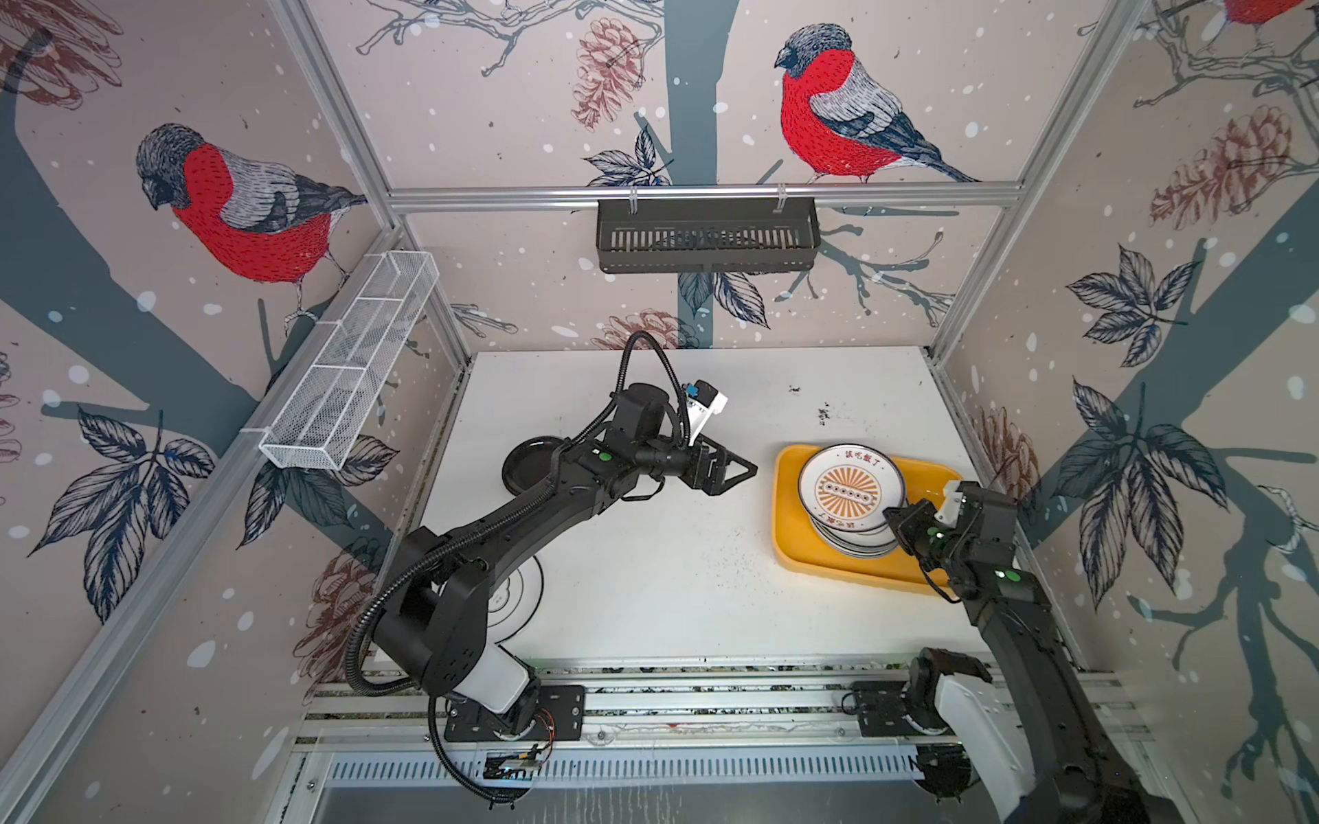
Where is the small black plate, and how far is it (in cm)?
(519, 460), 102.0 cm
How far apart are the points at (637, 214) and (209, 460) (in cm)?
73.9
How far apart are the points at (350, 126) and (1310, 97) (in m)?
1.24
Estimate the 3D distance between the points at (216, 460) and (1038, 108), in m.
1.34
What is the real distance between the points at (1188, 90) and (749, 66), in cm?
58.5
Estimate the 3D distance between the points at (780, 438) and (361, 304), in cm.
82.1
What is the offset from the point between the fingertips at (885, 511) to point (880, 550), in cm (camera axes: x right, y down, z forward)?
-0.2, 7.1, 1.7
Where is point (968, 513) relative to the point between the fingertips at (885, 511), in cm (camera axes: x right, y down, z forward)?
2.6, -4.1, -19.4
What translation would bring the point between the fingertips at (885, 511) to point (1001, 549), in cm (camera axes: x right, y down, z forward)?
5.0, -0.3, -22.0
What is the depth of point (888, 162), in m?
0.92
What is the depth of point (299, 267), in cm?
76.2
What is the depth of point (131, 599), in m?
0.50
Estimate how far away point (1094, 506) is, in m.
0.80
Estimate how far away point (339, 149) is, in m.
0.85
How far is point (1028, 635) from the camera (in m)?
0.52
